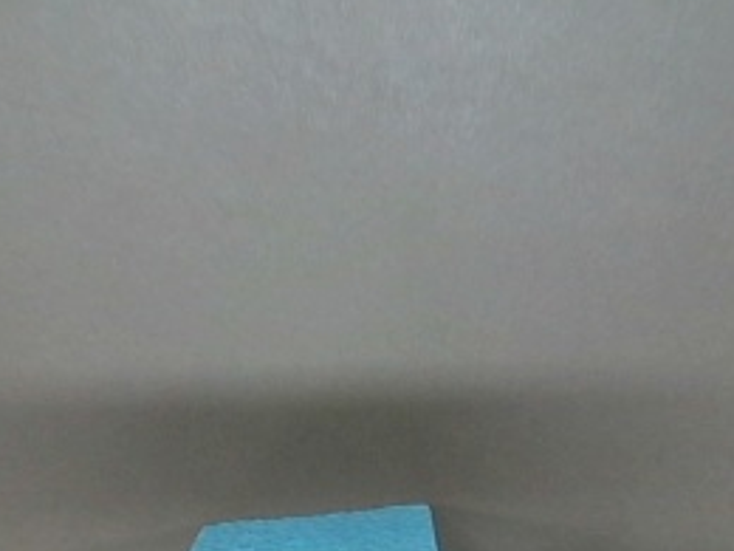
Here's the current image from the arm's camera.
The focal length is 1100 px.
From this vantage point, how far off is the surface at <69, 281>?
Answer:
I'd estimate 275 mm.
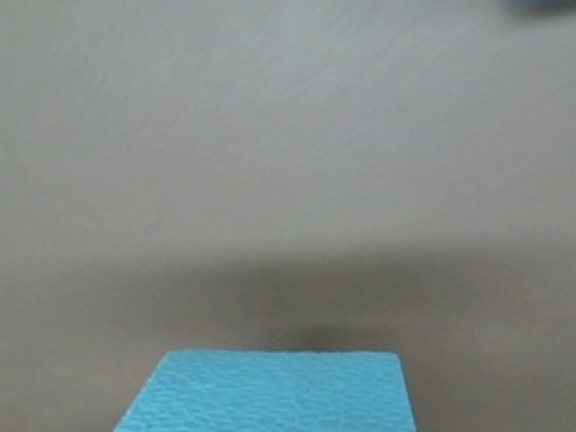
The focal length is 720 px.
From this vantage point, how far off is the surface at <124, 207>?
Answer:
I'd estimate 294 mm.
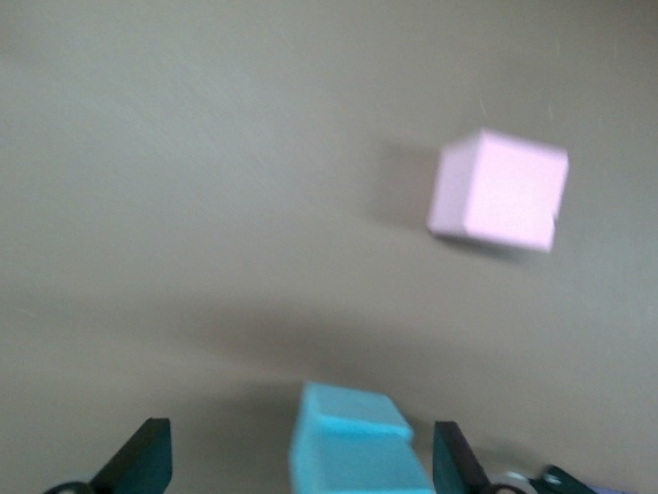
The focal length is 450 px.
From this vantage point, how far off is the surface at <493, 35>?
Answer:
I'd estimate 332 mm.
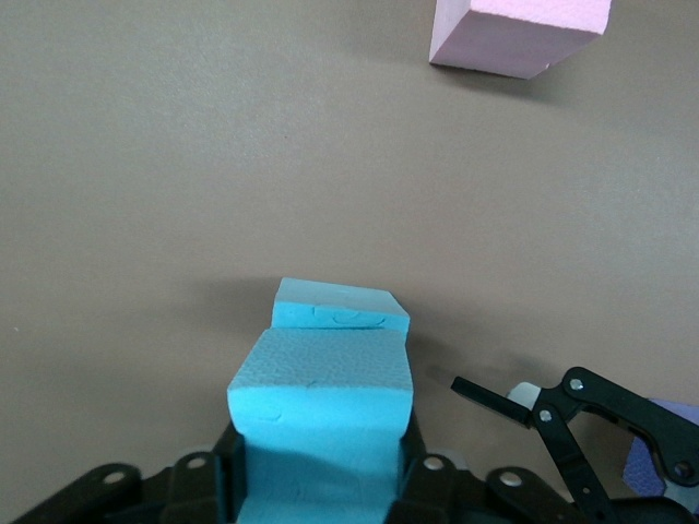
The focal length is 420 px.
From this vantage point, how far off is the surface at <102, 173>?
Answer:
I'd estimate 224 mm.
